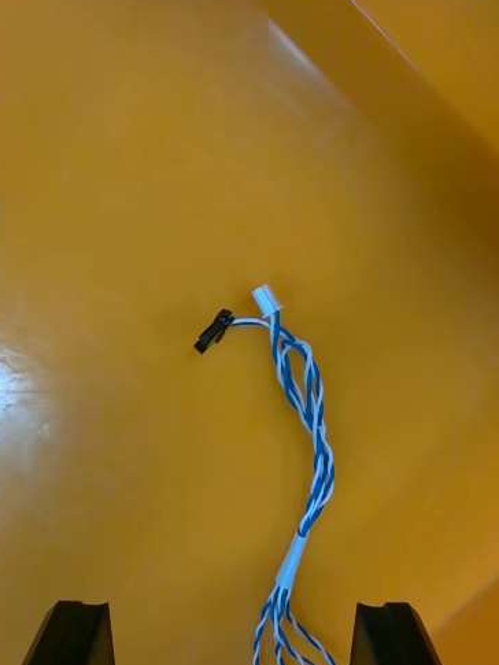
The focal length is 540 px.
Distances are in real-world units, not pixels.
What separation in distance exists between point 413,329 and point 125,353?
0.09 metres

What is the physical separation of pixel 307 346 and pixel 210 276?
0.04 m

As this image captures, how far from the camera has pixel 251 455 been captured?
17.0 cm

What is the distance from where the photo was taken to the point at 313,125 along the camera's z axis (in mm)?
150

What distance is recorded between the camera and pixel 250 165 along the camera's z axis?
5.96 inches

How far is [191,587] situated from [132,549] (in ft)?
0.08

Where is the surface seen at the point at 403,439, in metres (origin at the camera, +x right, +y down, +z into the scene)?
(0.048, 0.034, 0.170)

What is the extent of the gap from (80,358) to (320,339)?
0.07 m

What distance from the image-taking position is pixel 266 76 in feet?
0.48

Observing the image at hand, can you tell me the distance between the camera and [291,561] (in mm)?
175

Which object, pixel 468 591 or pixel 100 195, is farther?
pixel 468 591

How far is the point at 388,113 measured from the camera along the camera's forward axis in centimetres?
15.0

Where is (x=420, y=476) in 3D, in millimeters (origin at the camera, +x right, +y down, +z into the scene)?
(55, 46, 173)

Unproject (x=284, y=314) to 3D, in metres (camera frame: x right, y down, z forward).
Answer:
(0.010, -0.005, 0.161)

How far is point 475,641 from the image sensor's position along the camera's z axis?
0.17 metres

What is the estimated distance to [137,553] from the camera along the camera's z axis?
176mm

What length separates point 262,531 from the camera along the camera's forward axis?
175mm

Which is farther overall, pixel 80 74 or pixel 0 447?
pixel 0 447

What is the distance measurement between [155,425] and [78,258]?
0.181ft

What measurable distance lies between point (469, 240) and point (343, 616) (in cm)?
13.1

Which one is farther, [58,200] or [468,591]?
[468,591]
